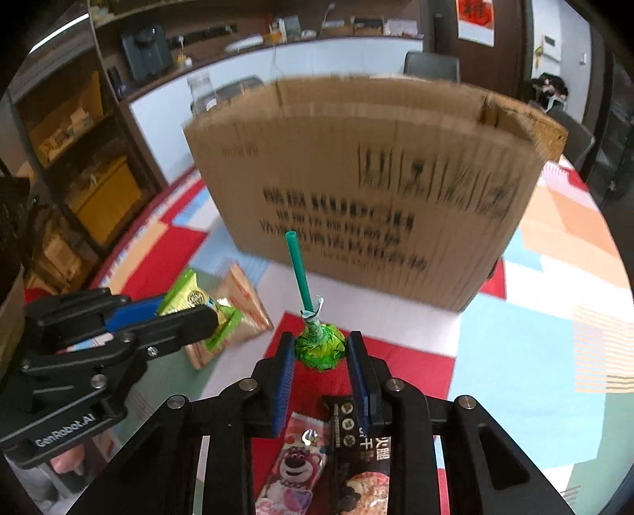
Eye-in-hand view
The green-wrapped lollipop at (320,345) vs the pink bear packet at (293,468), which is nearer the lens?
The green-wrapped lollipop.
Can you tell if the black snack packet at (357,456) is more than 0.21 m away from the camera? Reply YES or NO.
NO.
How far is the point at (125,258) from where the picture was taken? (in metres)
Approx. 0.301 m.
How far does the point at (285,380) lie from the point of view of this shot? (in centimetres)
Approx. 8.4 cm.
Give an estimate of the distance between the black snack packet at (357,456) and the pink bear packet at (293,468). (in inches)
Approx. 1.8 in.
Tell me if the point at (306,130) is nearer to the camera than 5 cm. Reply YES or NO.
NO.
